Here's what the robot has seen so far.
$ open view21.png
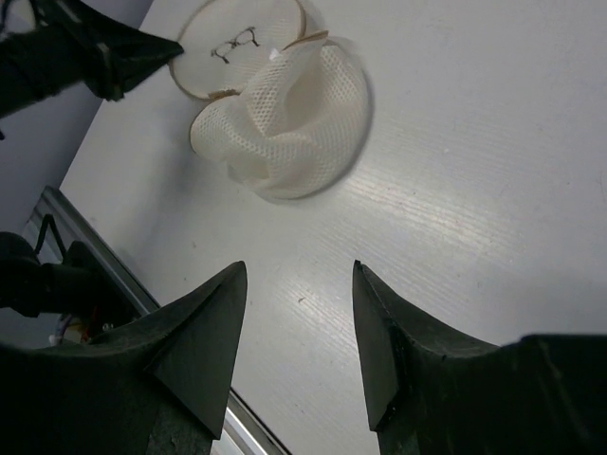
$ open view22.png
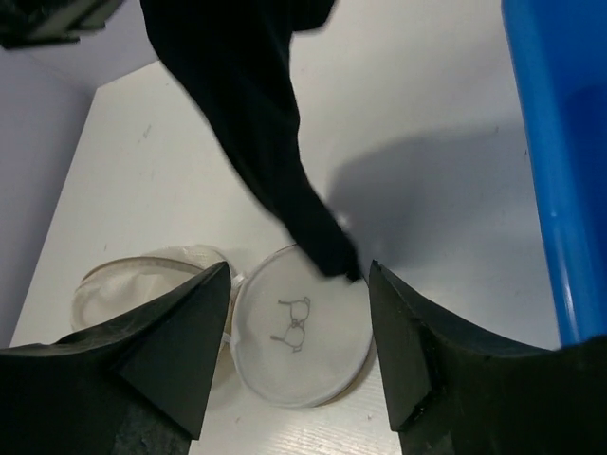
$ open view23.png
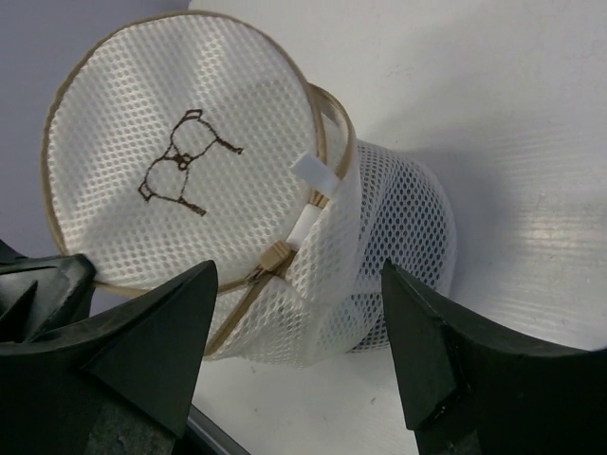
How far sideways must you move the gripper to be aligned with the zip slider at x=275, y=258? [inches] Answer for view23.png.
left by 0.5 in
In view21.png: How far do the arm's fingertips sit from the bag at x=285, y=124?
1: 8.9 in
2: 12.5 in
1
